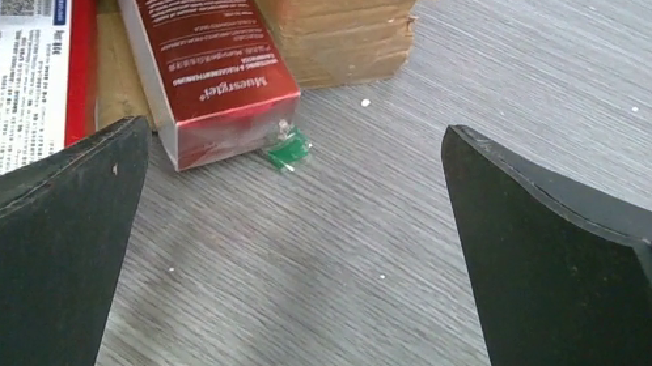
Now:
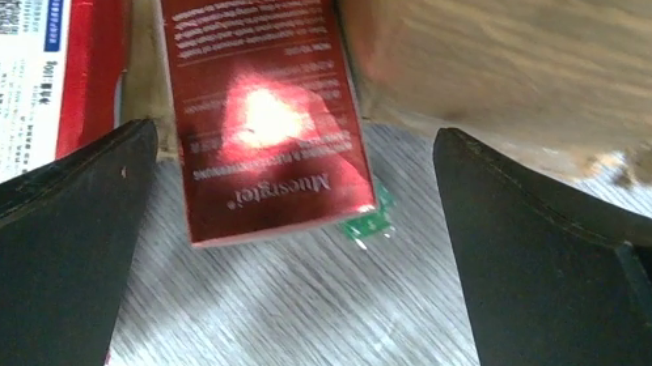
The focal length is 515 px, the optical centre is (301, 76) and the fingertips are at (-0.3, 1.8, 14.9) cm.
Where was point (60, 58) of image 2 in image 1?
[67, 28]
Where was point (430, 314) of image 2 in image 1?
[335, 199]
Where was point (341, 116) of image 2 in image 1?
[267, 46]
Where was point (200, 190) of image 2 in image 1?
[179, 91]
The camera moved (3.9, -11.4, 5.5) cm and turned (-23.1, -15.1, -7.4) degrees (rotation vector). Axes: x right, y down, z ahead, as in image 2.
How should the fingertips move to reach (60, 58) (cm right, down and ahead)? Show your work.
Same point in image 1: (67, 28)
Lens distortion: small
Corrected for the turn = (67, 28) rotated by (23.1, 15.1, 7.4) degrees = (220, -213)
Disparity in y = -213 − 58 = -271 px
Pixels from centre = -213 − 76 = -289 px
Depth = (focal length × move down − pixels from centre × move ahead) ÷ disparity = (515 × (-11.4) − (-289) × 5.5) ÷ (-271) = (-5871 − (-1589.5)) ÷ (-271) = -4281.5 ÷ (-271) = 15.8 cm
Right of the camera = (x − centre x) × depth ÷ focal length = (60 − 301) × 15.8 ÷ 515 = -7.4 cm
Down from the camera = (y − centre y) × depth ÷ focal length = (58 − 76) × 15.8 ÷ 515 = -0.6 cm
From the fingertips = (right, down, depth) − fingertips = (-7.4, -0.6, 15.8) − (-0.3, 1.8, 14.9) = (-7.1, -2.4, 0.9) cm
Is that point where the fingertips would close? no
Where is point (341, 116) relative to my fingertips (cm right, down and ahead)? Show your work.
Same point in image 1: (267, 46)
Lens distortion: small
Corrected for the turn = (267, 46) rotated by (23.1, 15.1, 7.4) degrees = (430, -179)
Disparity in y = -179 − 116 = -295 px
Pixels from centre = -179 − 76 = -255 px
Depth = (focal length × move down − pixels from centre × move ahead) ÷ disparity = (515 × (-11.4) − (-255) × 5.5) ÷ (-295) = (-5871 − (-1402.5)) ÷ (-295) = -4468.5 ÷ (-295) = 15.1 cm
Right of the camera = (x − centre x) × depth ÷ focal length = (341 − 301) × 15.1 ÷ 515 = 1.2 cm
Down from the camera = (y − centre y) × depth ÷ focal length = (116 − 76) × 15.1 ÷ 515 = 1.2 cm
From the fingertips = (right, down, depth) − fingertips = (1.2, 1.2, 15.1) − (-0.3, 1.8, 14.9) = (1.5, -0.6, 0.2) cm
Is that point where the fingertips would close? maybe
